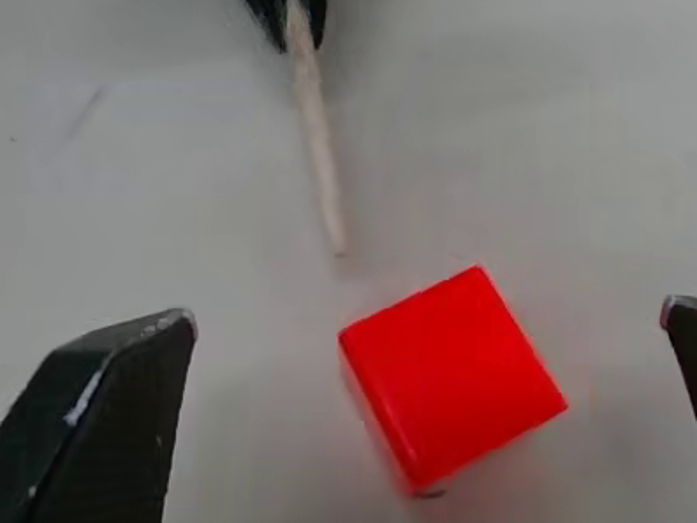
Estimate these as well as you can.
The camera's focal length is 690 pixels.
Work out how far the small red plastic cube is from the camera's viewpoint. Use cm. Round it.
The small red plastic cube sits about 11 cm away.

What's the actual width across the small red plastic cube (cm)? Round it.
Close to 3 cm.

